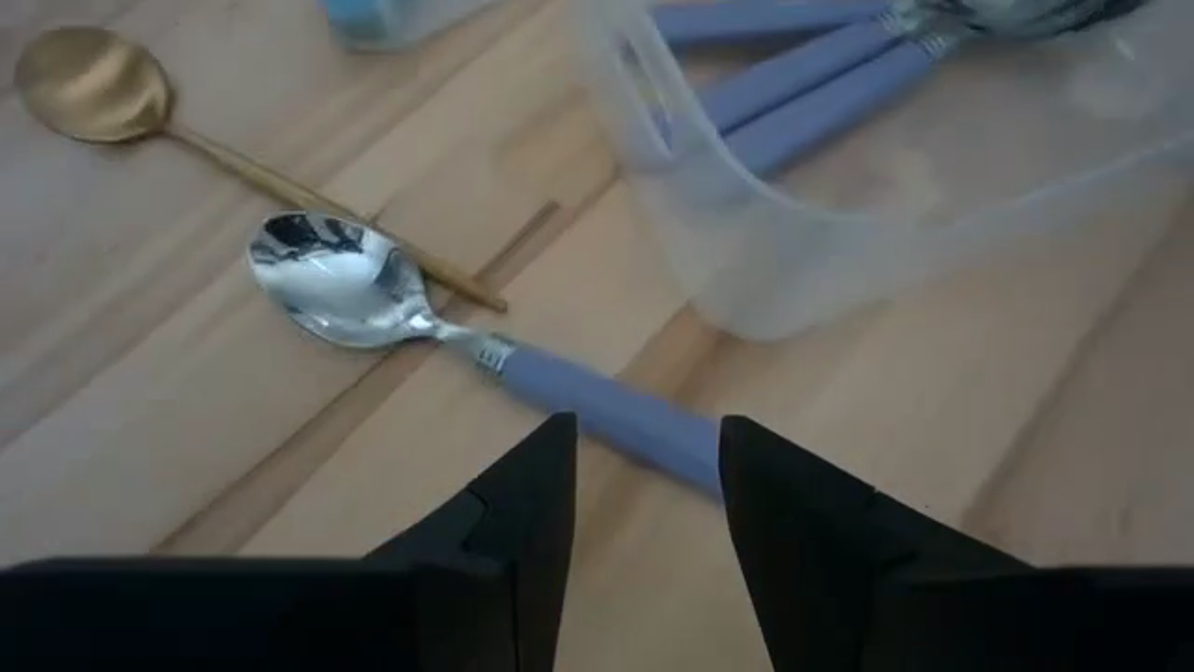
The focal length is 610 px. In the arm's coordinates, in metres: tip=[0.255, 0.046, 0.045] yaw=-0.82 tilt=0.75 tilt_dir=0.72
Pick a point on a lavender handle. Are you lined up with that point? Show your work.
Lavender handle: pixel (607, 409)
Going straight down, the gripper lands at: (636, 494)
Offset right in the image ≈ -0.007 m
Offset up in the image ≈ 0.022 m
Image right, in the arm's axes = (cos(yaw), sin(yaw)) = (cos(-0.82), sin(-0.82)) = (0.682, -0.731)
Image up, in the arm's axes = (-sin(yaw), cos(yaw)) = (0.731, 0.682)
Move = offset right × image right + offset up × image up = -0.007 × (0.682, -0.731) + 0.022 × (0.731, 0.682) = (0.011, 0.020) m
Goal = tip + move = (0.255, 0.046) + (0.011, 0.020) = (0.266, 0.066) m
Length of the move = √(0.011² + 0.020²) = 0.023 m
Lined up (within 0.02 m)? 0.023 ≥ 0.02, so no
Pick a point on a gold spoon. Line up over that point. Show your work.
Gold spoon: pixel (112, 84)
Going straight down, the gripper lands at: (636, 494)
Offset right in the image ≈ -0.168 m
Offset up in the image ≈ 0.129 m
Image right, in the arm's axes = (cos(yaw), sin(yaw)) = (cos(-0.82), sin(-0.82)) = (0.682, -0.731)
Image up, in the arm's axes = (-sin(yaw), cos(yaw)) = (0.731, 0.682)
Move = offset right × image right + offset up × image up = -0.168 × (0.682, -0.731) + 0.129 × (0.731, 0.682) = (-0.020, 0.211) m
Goal = tip + move = (0.255, 0.046) + (-0.020, 0.211) = (0.235, 0.257) m
Length of the move = √((-0.020)² + 0.211²) = 0.212 m
Lined up to begin with (within 0.02 m)? 0.212 ≥ 0.02, so no
